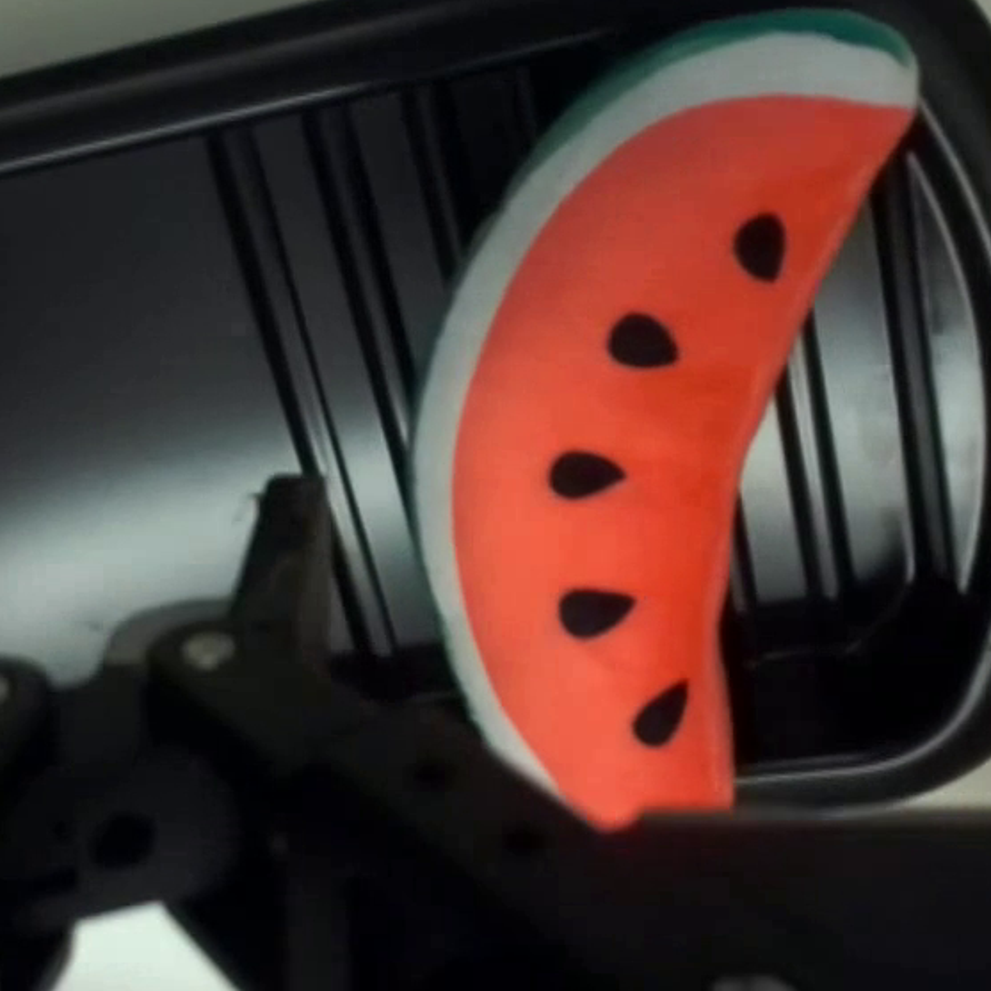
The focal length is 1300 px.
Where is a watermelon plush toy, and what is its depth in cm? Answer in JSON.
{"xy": [689, 193], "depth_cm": 16.7}
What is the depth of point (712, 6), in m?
0.182
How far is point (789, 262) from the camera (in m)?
0.174
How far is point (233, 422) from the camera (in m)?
0.245
